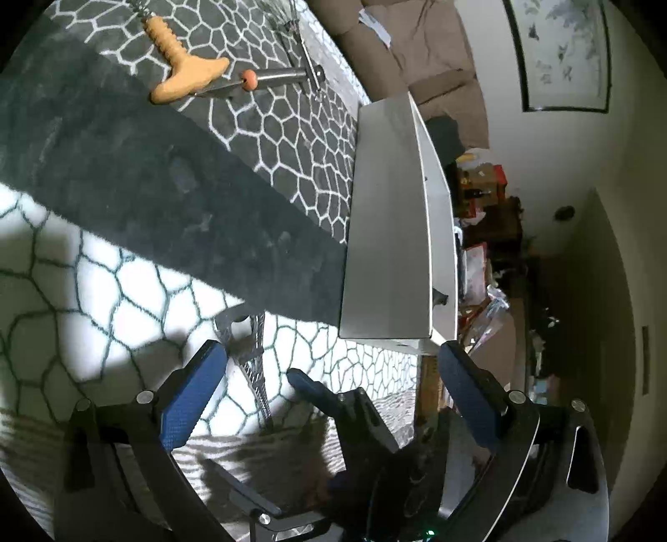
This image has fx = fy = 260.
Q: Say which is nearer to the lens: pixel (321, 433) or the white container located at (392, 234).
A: pixel (321, 433)
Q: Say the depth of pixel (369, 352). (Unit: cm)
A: approximately 34.1 cm
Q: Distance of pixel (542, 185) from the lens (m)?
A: approximately 1.918 m
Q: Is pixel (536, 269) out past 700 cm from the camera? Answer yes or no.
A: no
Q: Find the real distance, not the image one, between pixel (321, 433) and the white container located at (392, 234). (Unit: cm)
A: approximately 22.7 cm
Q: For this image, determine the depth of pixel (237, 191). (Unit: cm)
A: approximately 16.6 cm
